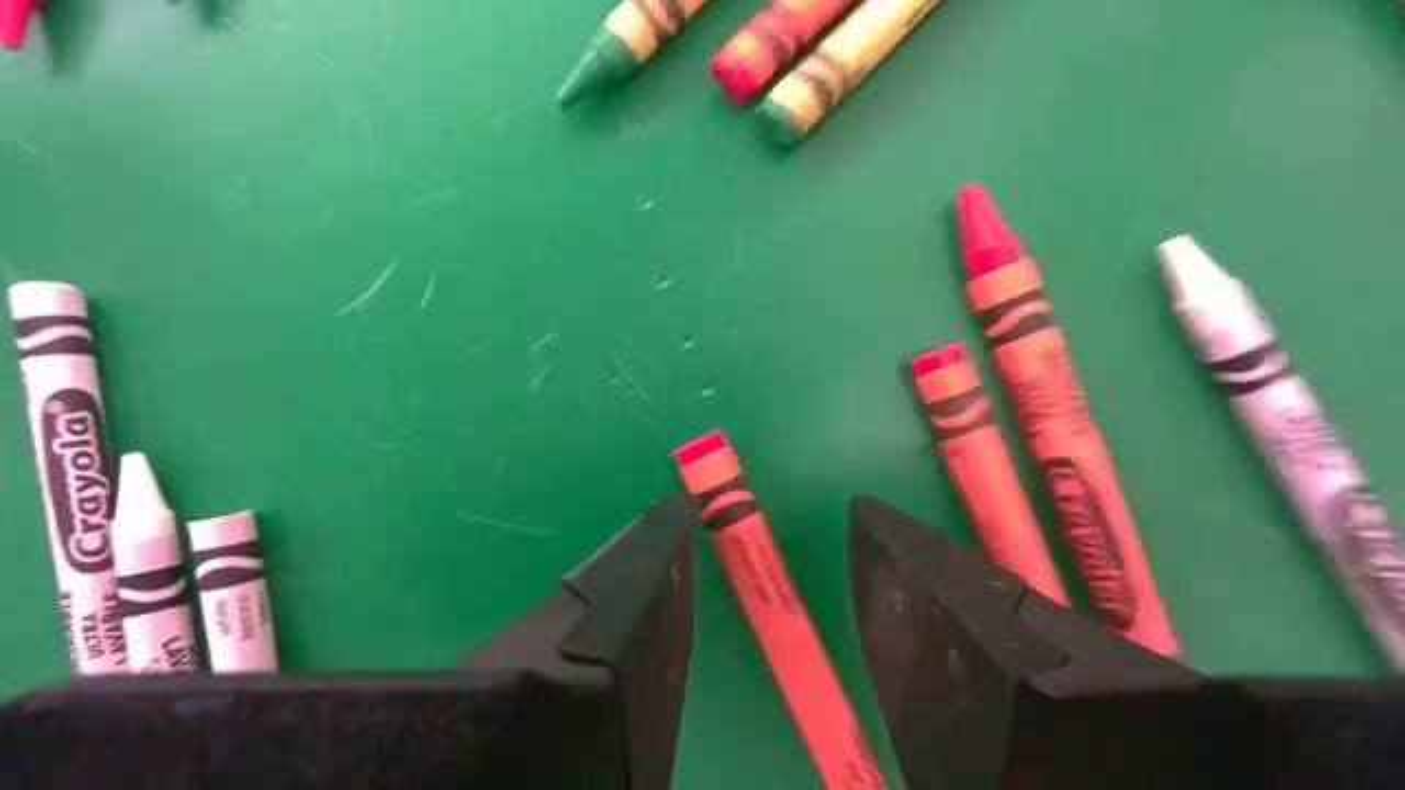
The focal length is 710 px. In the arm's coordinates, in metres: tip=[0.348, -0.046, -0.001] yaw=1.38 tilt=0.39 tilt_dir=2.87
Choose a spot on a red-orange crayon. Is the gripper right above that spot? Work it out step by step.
Red-orange crayon: pixel (767, 604)
Where the gripper would land: (771, 522)
Error right in the image ≈ 0.000 m
Error up in the image ≈ -0.013 m
Image right, in the arm's axes = (cos(yaw), sin(yaw)) = (cos(1.38), sin(1.38)) = (0.190, 0.982)
Image up, in the arm's axes = (-sin(yaw), cos(yaw)) = (-0.982, 0.190)
Move = error right × image right + error up × image up = 0.000 × (0.190, 0.982) + (-0.013) × (-0.982, 0.190) = (0.013, -0.002) m
New position = tip + move = (0.348, -0.046) + (0.013, -0.002) = (0.361, -0.048) m
Distance to move = √(0.013² + (-0.002)²) = 0.013 m
Lined up (within 0.02 m)? 0.013 < 0.02, so yes
